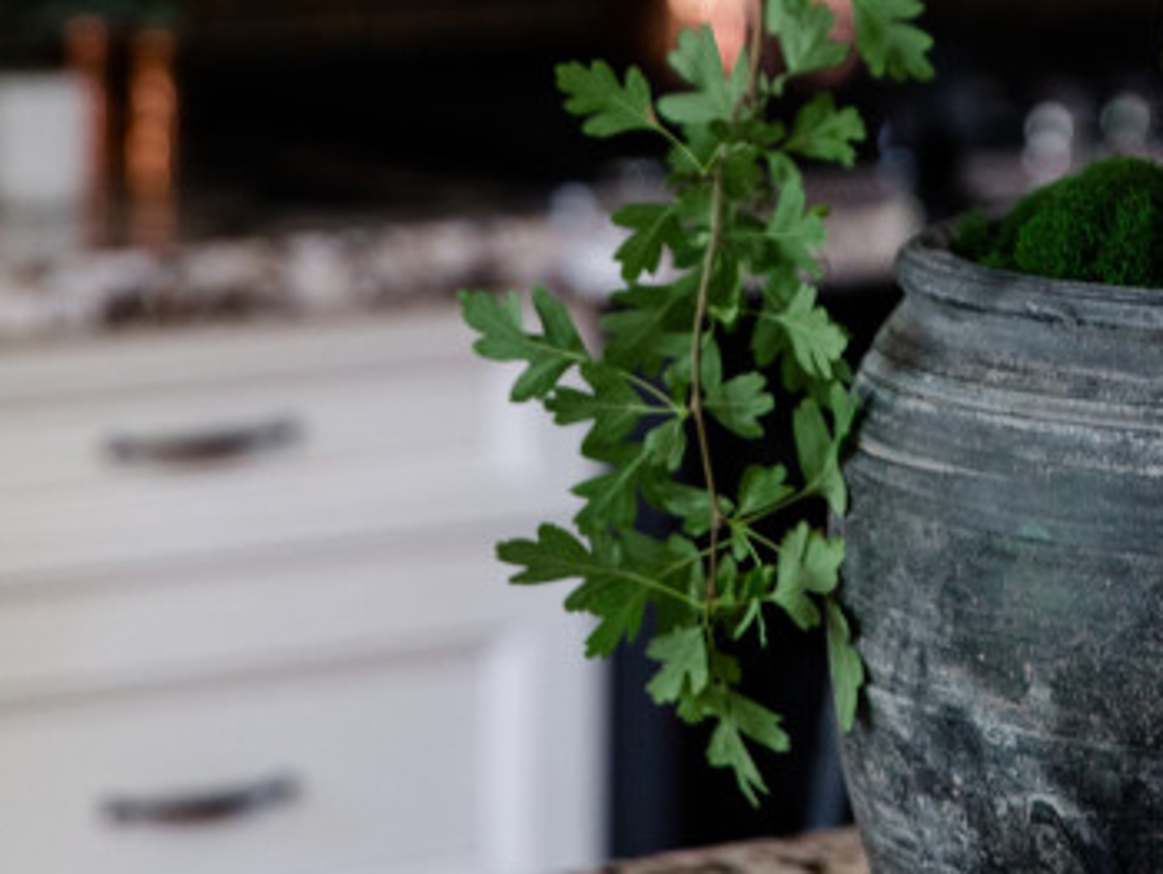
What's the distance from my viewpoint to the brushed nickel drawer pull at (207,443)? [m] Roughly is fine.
3.7 m
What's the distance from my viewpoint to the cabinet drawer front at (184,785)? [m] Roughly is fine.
3.7 m
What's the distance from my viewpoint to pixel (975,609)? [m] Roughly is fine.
2.0 m
